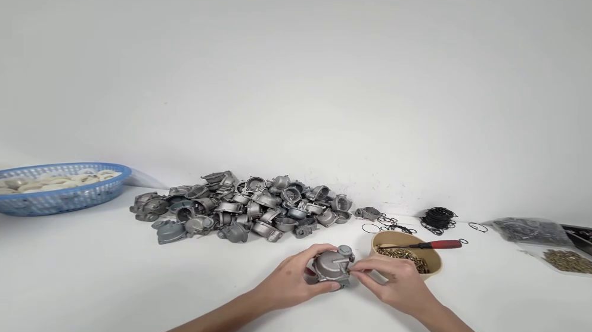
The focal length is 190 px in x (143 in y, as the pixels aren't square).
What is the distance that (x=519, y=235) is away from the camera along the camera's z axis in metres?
0.461

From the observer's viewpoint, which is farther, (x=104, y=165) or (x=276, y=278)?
(x=104, y=165)

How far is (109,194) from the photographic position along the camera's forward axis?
61.5 cm

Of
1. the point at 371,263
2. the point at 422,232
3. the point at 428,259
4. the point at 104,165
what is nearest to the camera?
the point at 371,263

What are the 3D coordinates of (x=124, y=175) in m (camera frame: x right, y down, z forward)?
(-0.519, 0.044, 0.652)

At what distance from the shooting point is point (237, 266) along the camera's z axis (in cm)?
37.6

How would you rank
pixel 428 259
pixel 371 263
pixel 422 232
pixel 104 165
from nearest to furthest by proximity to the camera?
pixel 371 263
pixel 428 259
pixel 422 232
pixel 104 165

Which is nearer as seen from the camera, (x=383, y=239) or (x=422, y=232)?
(x=383, y=239)

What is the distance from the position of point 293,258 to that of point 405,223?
0.445 metres

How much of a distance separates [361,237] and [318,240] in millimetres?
119

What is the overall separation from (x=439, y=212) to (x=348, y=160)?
36.3 centimetres

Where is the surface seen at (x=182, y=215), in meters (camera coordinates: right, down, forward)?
(-0.296, 0.174, 0.527)

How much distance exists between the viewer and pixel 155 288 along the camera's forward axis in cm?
33.0

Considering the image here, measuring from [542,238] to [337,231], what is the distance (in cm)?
63.3

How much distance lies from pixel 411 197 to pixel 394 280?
16.57 inches

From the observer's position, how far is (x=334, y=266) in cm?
28.6

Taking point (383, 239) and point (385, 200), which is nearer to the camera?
point (383, 239)

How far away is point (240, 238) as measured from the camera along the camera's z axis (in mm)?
425

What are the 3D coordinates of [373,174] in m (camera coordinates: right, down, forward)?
(0.249, 0.035, 0.558)

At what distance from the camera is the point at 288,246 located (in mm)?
430

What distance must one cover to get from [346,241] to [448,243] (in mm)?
228

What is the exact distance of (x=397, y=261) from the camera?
9.84 inches

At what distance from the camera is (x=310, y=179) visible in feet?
1.985
